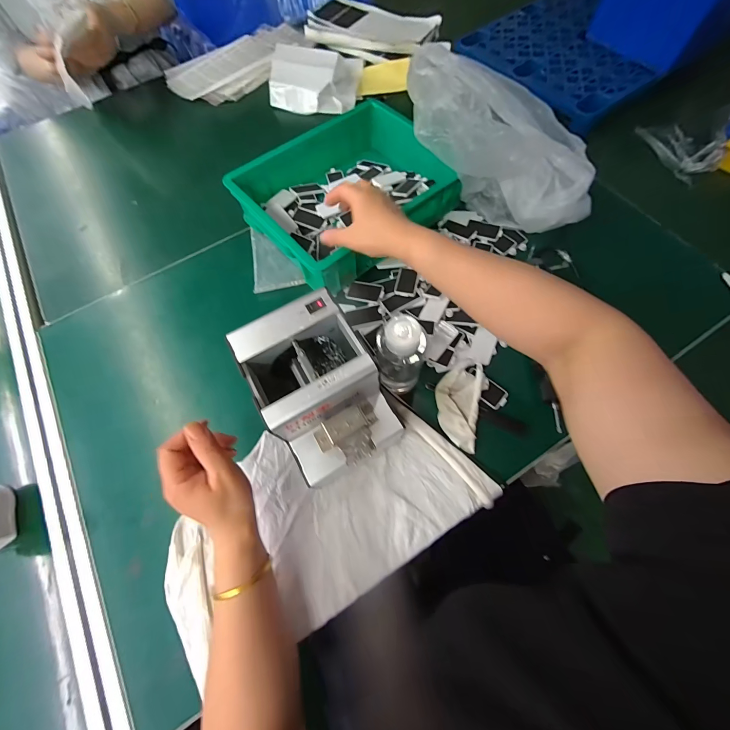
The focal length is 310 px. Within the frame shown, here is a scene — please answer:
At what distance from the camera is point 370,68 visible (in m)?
0.739

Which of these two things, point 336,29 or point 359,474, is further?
point 336,29

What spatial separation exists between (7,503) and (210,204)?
0.757 m

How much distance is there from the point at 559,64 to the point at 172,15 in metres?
1.723

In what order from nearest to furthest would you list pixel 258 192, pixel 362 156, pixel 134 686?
pixel 134 686
pixel 258 192
pixel 362 156

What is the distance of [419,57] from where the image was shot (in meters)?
0.422

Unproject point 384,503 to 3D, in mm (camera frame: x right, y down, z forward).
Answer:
(25, 177, 399)

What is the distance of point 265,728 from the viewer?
0.916 ft

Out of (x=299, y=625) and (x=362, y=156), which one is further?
(x=362, y=156)

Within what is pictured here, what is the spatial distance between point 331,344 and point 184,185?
2.426 feet

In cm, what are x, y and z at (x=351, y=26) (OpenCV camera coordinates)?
(-3.1, -79.3, 72.9)

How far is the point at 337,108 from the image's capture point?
681mm

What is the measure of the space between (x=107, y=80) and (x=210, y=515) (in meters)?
1.138

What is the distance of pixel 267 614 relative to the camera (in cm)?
31.6

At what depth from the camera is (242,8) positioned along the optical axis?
1160mm

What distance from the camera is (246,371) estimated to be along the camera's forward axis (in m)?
0.328

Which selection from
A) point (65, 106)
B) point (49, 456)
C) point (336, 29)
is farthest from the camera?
point (65, 106)

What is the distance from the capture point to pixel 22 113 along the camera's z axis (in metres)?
0.754

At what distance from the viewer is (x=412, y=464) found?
41.6cm

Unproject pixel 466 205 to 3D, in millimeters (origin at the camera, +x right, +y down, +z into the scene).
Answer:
(186, -293, 569)

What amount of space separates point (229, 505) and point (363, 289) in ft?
1.169

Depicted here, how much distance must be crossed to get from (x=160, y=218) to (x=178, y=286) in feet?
1.492
